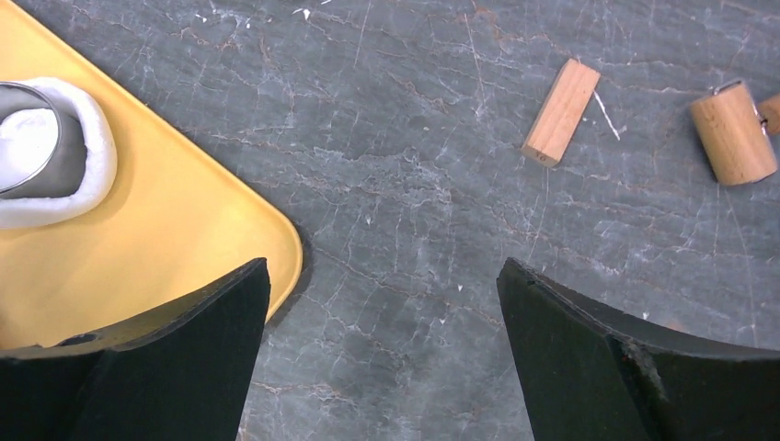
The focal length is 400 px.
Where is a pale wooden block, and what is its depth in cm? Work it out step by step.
Location: (562, 112)
Opposite edges: (542, 104), (579, 121)
Span in the image = sqrt((579 - 542)^2 + (121 - 104)^2) = 41 px
Real span ≈ 2.7 cm
Distance from the camera = focal length * real span / span in the image = 400 * 2.7 / 41 = 26.3 cm
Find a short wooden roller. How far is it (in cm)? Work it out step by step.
Location: (733, 131)
Opposite edges: (714, 92), (752, 182)
Span in the image = sqrt((752 - 714)^2 + (182 - 92)^2) = 98 px
Real span ≈ 6.2 cm
Distance from the camera = focal length * real span / span in the image = 400 * 6.2 / 98 = 25.3 cm
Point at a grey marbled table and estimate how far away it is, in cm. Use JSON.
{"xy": [414, 184], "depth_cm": 26.5}
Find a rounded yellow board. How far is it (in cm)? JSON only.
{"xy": [184, 231], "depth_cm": 24.9}
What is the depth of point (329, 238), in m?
0.254
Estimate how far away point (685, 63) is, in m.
0.295
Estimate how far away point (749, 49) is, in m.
0.300
